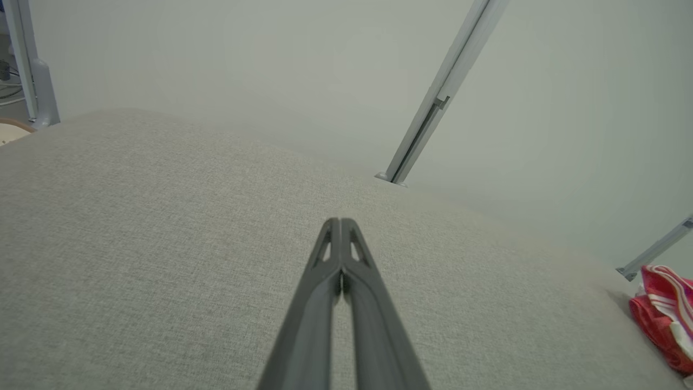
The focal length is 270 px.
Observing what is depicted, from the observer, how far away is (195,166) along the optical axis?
1.015 ft

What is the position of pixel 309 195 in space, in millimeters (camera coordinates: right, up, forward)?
(-49, 14, 342)

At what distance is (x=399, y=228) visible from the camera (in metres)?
0.35

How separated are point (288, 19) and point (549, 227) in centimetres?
102.9

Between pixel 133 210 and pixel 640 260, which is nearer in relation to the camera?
pixel 133 210

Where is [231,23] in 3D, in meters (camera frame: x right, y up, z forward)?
(-0.273, 0.427, 0.602)

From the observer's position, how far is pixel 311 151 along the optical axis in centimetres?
78.1

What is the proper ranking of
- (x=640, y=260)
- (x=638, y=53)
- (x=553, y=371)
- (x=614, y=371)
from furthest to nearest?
(x=640, y=260) > (x=638, y=53) > (x=614, y=371) > (x=553, y=371)

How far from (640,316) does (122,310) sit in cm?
66.3

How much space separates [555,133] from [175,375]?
941mm

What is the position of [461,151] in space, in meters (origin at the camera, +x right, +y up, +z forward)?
(0.327, 0.158, 0.763)

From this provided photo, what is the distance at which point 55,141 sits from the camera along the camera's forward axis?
274mm

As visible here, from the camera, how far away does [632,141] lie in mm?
727

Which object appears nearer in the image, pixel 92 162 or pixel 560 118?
pixel 92 162

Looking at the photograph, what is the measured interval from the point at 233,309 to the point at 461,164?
0.75 meters

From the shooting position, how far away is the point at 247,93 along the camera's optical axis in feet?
2.27

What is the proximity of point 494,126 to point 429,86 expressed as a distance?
216 mm

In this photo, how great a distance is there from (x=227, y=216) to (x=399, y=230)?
0.21m

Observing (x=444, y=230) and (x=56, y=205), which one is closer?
(x=56, y=205)

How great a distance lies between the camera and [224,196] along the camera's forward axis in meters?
0.28

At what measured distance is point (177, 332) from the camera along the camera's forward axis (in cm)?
16.8

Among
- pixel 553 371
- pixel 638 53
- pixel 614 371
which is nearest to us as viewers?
pixel 553 371

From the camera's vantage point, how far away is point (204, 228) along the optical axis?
23.9 cm
